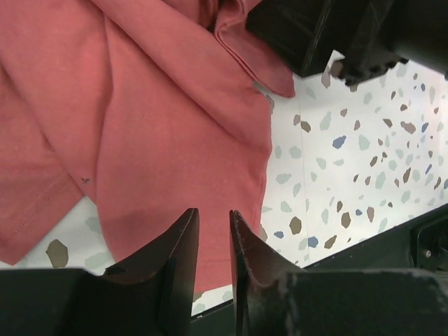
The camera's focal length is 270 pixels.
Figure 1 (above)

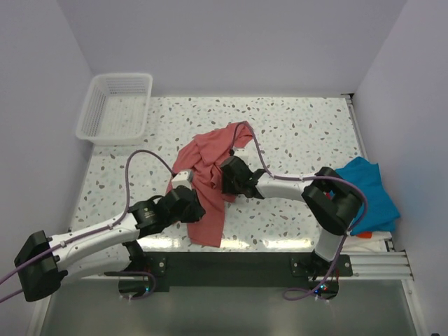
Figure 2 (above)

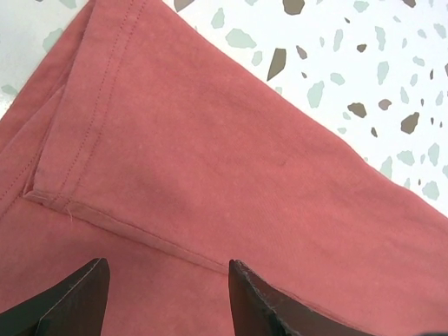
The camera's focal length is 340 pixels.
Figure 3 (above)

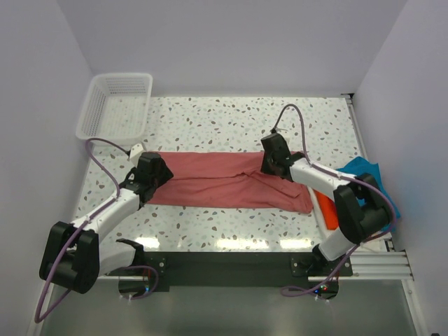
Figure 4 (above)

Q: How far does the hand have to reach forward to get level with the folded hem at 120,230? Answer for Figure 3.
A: 4.2cm
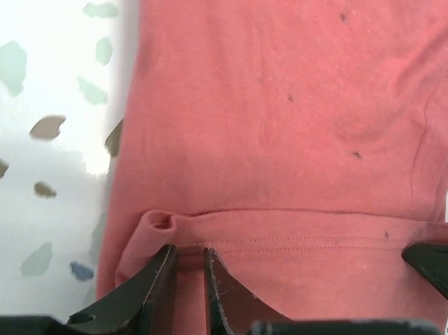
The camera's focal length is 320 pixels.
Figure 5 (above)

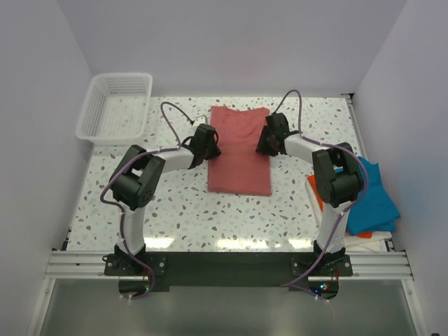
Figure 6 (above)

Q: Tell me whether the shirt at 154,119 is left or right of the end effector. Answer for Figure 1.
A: left
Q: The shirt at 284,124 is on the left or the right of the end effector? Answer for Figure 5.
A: right
